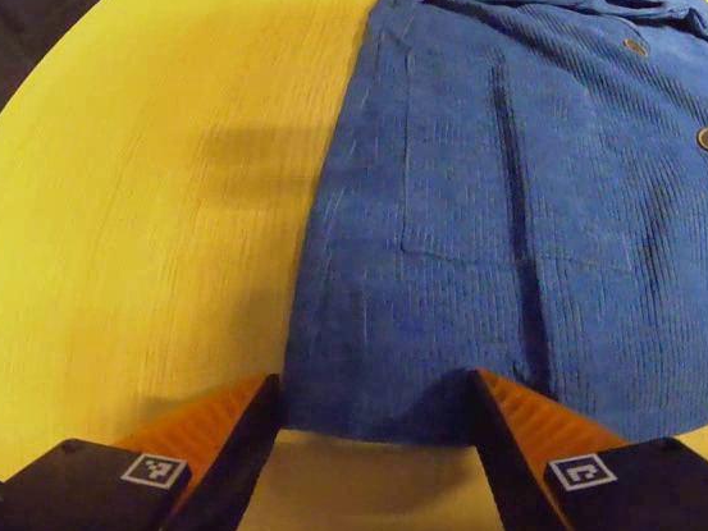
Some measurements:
(1) Checking: how far is the blue corduroy shirt at <565, 192> from my camera right now?
[A] 0.087 metres [B] 0.177 metres
Solution: B
(2) Along the viewing direction, how far away is the yellow wooden table at <129, 215>?
[A] 0.779 metres [B] 0.204 metres [C] 0.399 metres [D] 0.104 metres
Solution: B
(3) From this vantage point, how far off is pixel <81, 284>?
[A] 0.188 metres [B] 0.132 metres [C] 0.093 metres [D] 0.066 metres
Solution: A
(4) Please report the distance between the lens and pixel <282, 509>.
[A] 0.141 metres [B] 0.086 metres
Solution: A
(5) Estimate the real-world distance between the blue corduroy shirt at <565, 192> and pixel <418, 23>.
[A] 0.182 metres [B] 0.100 metres
Solution: A
(6) Camera distance of pixel <131, 53>?
[A] 0.269 metres [B] 0.406 metres
Solution: A
(7) How much distance separates the camera from pixel <418, 23>?
[A] 0.117 metres [B] 1.077 metres [C] 0.245 metres [D] 0.514 metres
Solution: C
